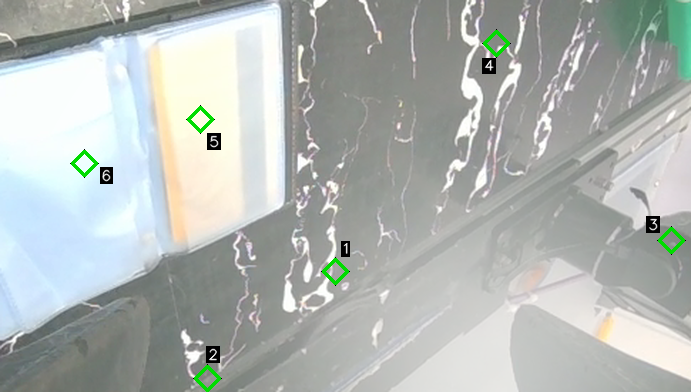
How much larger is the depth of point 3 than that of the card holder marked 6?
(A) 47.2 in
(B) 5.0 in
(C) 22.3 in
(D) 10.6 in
D
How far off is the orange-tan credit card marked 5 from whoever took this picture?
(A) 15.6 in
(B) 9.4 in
B
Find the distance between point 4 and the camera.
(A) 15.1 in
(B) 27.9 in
A
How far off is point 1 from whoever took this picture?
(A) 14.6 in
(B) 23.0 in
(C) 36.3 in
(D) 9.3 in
A
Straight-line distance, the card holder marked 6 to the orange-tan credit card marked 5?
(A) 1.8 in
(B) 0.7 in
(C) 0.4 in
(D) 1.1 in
A
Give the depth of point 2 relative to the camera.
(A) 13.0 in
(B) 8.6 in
A
